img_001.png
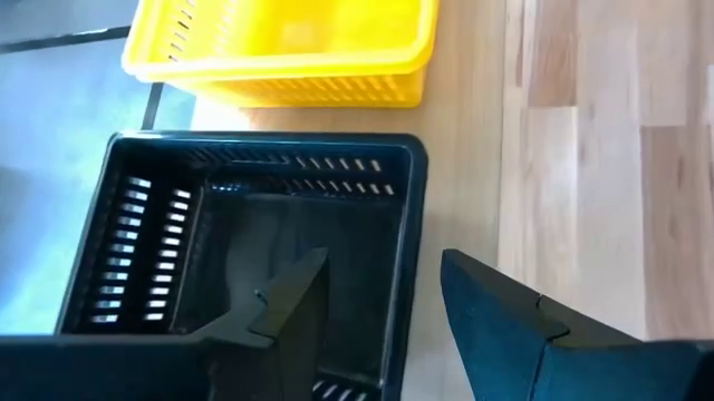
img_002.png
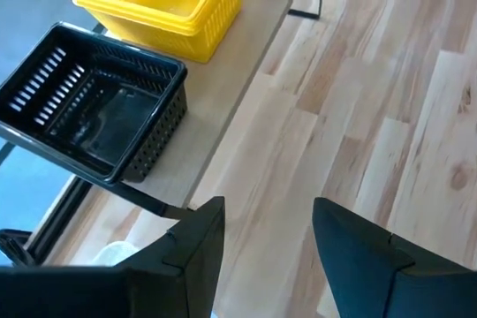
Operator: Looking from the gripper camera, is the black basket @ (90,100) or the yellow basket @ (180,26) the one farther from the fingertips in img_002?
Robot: the black basket
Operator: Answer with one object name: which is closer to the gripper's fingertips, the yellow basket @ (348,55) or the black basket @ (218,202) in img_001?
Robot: the yellow basket
